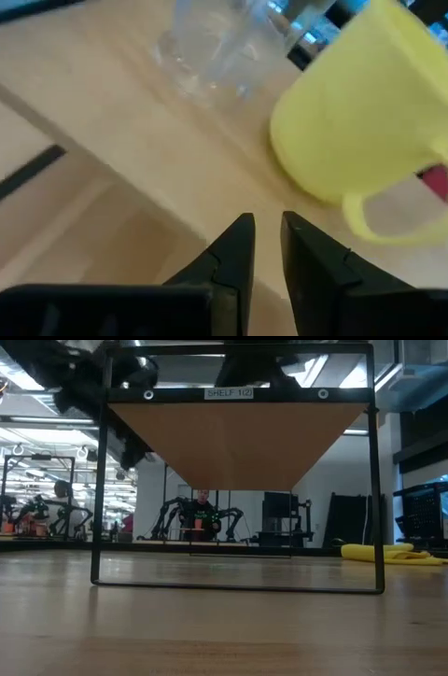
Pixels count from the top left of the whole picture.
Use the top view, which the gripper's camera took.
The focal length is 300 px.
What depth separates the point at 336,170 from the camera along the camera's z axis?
156 millimetres

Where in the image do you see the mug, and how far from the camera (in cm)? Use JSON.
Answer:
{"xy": [386, 121], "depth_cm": 12.9}

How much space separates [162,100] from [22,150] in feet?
0.54

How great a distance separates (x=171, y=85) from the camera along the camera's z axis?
16.7 centimetres

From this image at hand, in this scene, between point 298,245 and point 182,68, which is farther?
point 182,68

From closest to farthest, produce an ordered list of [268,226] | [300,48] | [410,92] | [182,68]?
[410,92] < [268,226] < [182,68] < [300,48]

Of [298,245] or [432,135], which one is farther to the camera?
[432,135]

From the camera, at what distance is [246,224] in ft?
0.29

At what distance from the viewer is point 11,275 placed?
20.7cm

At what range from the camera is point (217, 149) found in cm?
16.0

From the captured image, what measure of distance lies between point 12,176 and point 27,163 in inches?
0.61

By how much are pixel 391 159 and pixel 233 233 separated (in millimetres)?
98

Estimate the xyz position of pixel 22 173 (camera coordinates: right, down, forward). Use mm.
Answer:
(-157, 4, 243)

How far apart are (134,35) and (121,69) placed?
3.1 centimetres

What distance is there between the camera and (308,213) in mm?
171

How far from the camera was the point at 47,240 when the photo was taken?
0.23 m

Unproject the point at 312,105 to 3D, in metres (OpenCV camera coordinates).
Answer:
(0.045, -0.032, 0.151)

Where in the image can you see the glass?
[217,47]

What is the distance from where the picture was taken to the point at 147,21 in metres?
0.18
